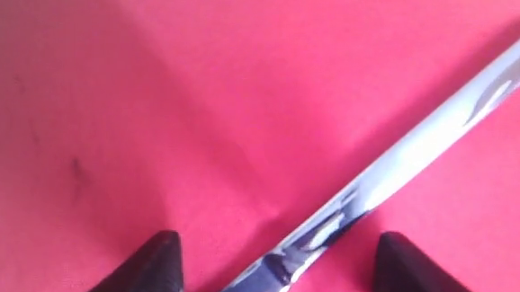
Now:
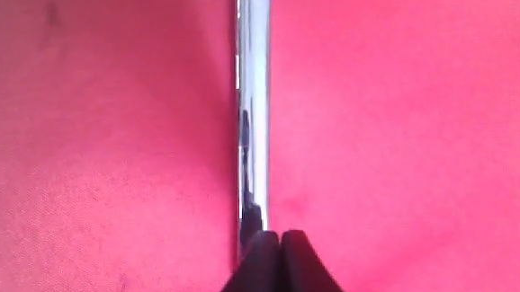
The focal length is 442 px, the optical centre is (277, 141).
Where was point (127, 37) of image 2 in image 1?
[151, 163]
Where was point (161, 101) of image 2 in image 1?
[199, 216]
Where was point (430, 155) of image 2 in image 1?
out of view
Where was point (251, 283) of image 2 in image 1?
on the gripper
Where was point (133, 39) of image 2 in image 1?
[158, 163]
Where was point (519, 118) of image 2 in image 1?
out of view
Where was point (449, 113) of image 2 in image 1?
out of view
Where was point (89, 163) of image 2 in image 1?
out of view
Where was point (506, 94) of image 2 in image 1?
out of view
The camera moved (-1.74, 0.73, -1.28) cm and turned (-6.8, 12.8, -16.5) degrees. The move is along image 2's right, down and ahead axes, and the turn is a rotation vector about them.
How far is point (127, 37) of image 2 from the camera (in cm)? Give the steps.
Match in image 1: (151, 163)
Lens distortion: small
Corrected for the turn = (151, 163) rotated by (6.8, -12.8, 16.5) degrees = (42, 55)
Disparity in x = 42 - 127 = -85 px
Pixels from centre = 42 - 277 = -235 px
Depth = (focal length * move right - pixels from centre * move ahead) / disparity = (442 * (-1.74) - (-235) * (-1.28)) / (-85) = (-769.08 - 300.8) / (-85) = -1069.88 / (-85) = 12.6 cm
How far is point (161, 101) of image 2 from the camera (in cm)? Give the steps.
Match in image 1: (199, 216)
Lens distortion: small
Corrected for the turn = (199, 216) rotated by (6.8, -12.8, 16.5) degrees = (82, 125)
Disparity in x = 82 - 161 = -79 px
Pixels from centre = 82 - 277 = -195 px
Depth = (focal length * move right - pixels from centre * move ahead) / disparity = (442 * (-1.74) - (-195) * (-1.28)) / (-79) = (-769.08 - 249.6) / (-79) = -1018.68 / (-79) = 12.9 cm
